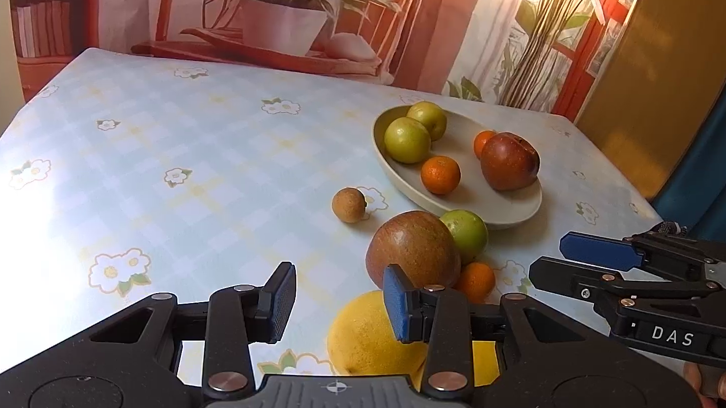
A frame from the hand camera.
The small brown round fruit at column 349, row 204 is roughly 2.7 cm across.
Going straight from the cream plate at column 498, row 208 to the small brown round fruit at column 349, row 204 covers 17.0 cm.
